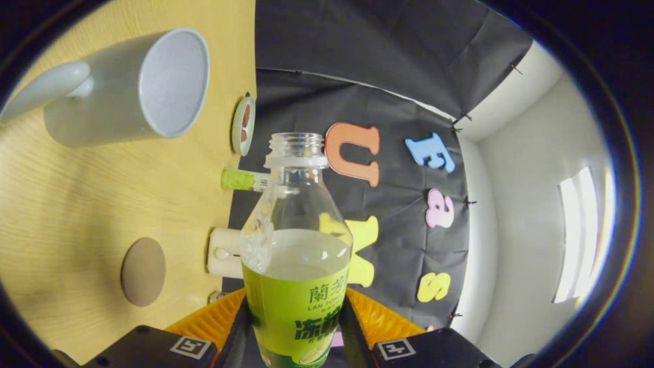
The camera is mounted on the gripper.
- how far away is the point at (290, 131) from the camera in this shot
(A) 0.48 meters
(B) 0.86 meters
- B
- depth from camera for the point at (376, 243)
(A) 0.87 meters
(B) 0.40 meters
(C) 1.89 meters
- A
- Depth estimate for the point at (140, 165), please.
(A) 0.20 meters
(B) 0.11 meters
- A
